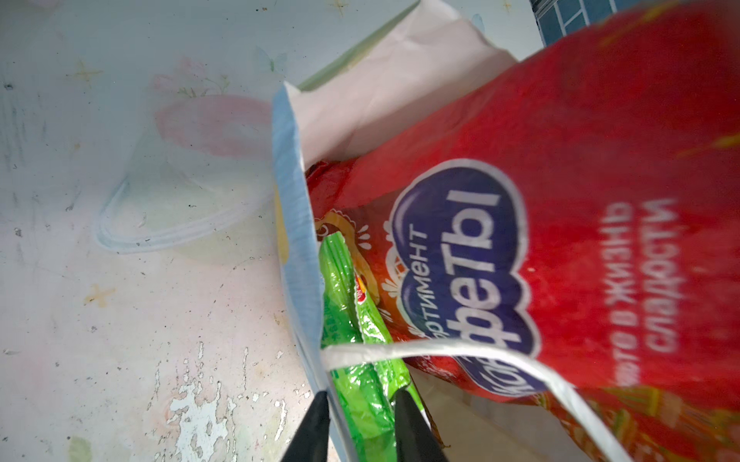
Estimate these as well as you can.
pixel (x=224, y=167) depth estimate = 12.1in
foreground pick, pixel (x=402, y=443) vs pixel (x=258, y=295) = Pixel (x=402, y=443)
Euclidean pixel (x=258, y=295)–pixel (x=224, y=167) = 5.8in
pixel (x=209, y=112) depth (from camera) = 12.2in
